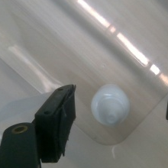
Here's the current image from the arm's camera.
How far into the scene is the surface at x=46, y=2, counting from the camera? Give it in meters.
0.184
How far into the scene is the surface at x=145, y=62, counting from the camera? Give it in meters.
0.173
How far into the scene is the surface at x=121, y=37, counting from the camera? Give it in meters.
0.175
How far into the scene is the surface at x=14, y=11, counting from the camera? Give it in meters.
0.190
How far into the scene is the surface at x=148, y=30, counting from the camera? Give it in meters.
0.170
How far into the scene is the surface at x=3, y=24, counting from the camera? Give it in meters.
0.193
